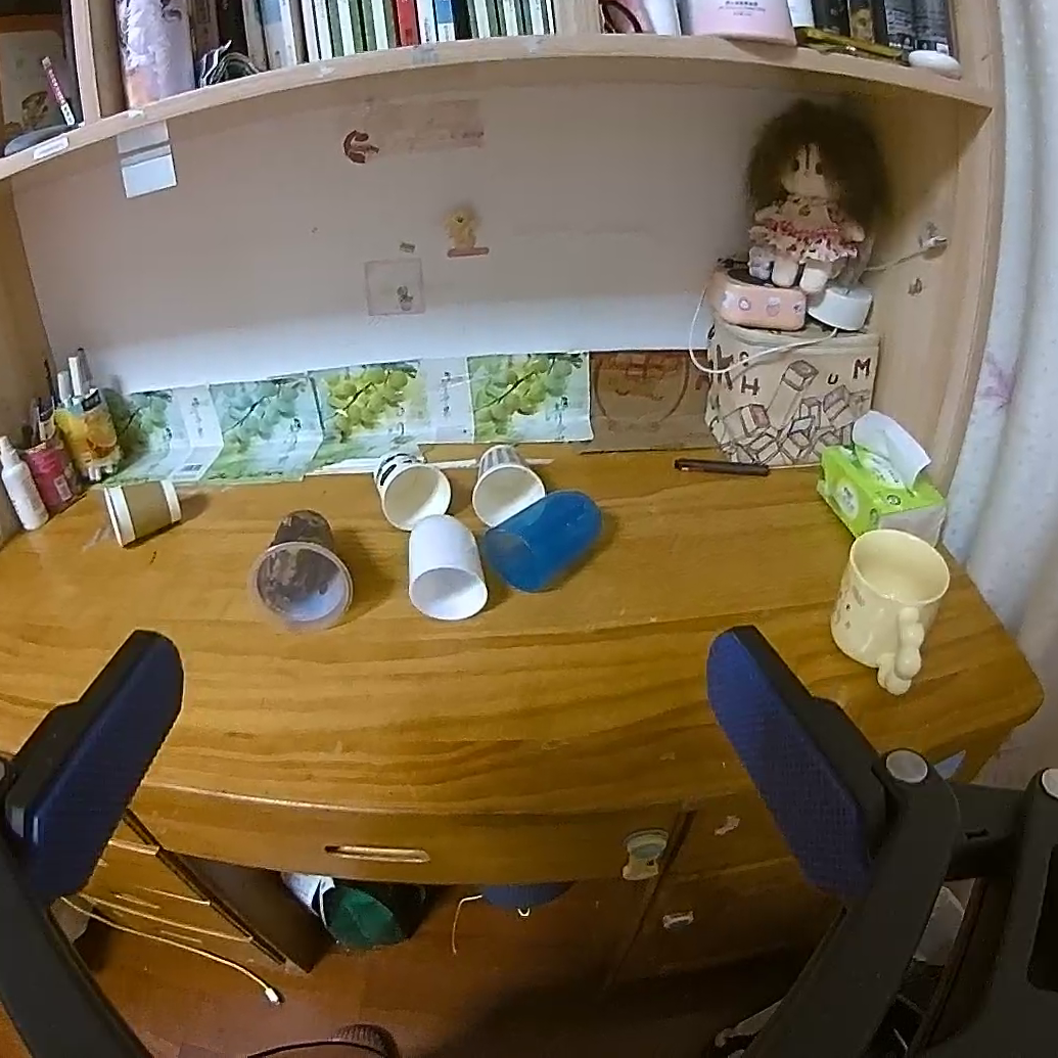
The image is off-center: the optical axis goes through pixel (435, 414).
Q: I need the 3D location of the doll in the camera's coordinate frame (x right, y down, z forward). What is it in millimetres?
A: (403, -318, 552)
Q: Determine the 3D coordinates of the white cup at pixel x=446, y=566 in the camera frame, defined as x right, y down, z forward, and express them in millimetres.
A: (-1, 96, 520)
